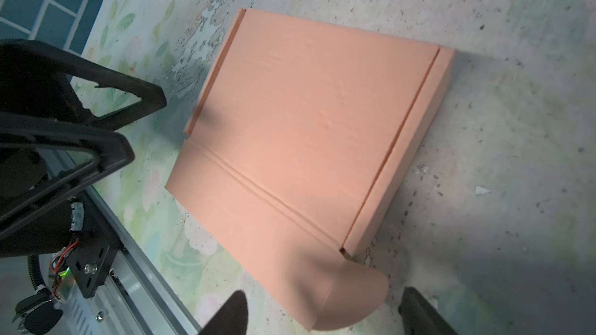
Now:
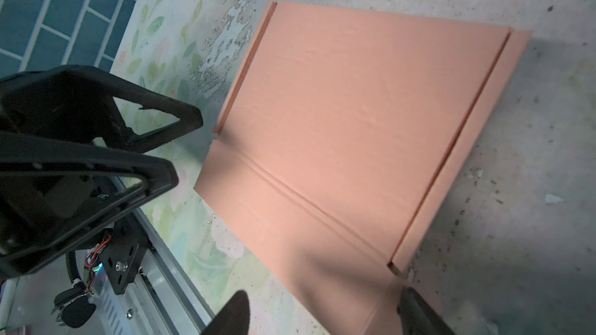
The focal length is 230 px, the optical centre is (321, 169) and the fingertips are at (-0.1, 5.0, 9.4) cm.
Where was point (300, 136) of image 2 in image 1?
[266, 136]
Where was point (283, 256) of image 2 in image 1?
[252, 250]
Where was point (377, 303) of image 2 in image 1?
[331, 284]
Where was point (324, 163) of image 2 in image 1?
[288, 161]
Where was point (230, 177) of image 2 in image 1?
[201, 175]
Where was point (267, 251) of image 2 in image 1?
[237, 245]
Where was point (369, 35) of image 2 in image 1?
[327, 45]
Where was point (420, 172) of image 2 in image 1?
[367, 168]
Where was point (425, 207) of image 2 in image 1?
[370, 198]
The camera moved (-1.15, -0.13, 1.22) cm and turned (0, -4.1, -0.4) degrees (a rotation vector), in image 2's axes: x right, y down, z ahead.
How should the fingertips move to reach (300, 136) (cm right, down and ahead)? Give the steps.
Match in image 1: (266, 136)
Lens distortion: small
Corrected for the turn = (266, 136) rotated by (0, 4.1, 0.4) degrees = (283, 136)
Parallax in x = 283 - 300 = -17 px
Pixels from centre = 283 - 321 = -38 px
Depth = (focal length * move right - pixels from centre * move ahead) / parallax = (230 * (-1.15) - (-38) * 1.22) / (-17) = (-264.5 - (-46.36)) / (-17) = -218.14 / (-17) = 12.8 cm
Right of the camera = (x - centre x) * depth / focal length = (300 - 321) * 12.8 / 230 = -1.2 cm
Down from the camera = (y - centre y) * depth / focal length = (136 - 169) * 12.8 / 230 = -1.8 cm
Offset = (right, down, depth) - fingertips = (-1.2, -1.8, 12.8) - (-0.1, 5.0, 9.4) = (-1.1, -6.8, 3.4) cm
Between the fingers? no
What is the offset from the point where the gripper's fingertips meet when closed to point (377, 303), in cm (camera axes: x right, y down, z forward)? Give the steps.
Match in image 1: (331, 284)
Lens distortion: small
Corrected for the turn = (331, 284) rotated by (0, 4.1, 0.4) degrees = (347, 285)
Parallax in x = 347 - 377 = -30 px
Pixels from centre = 347 - 321 = 26 px
Depth = (focal length * move right - pixels from centre * move ahead) / parallax = (230 * (-1.15) - 26 * 1.22) / (-30) = (-264.5 - 31.72) / (-30) = -296.22 / (-30) = 9.9 cm
Right of the camera: about 2.4 cm
Down from the camera: about 5.4 cm
Offset = (right, down, depth) - fingertips = (2.4, 5.4, 9.9) - (-0.1, 5.0, 9.4) = (2.5, 0.4, 0.5) cm
Between the fingers? maybe
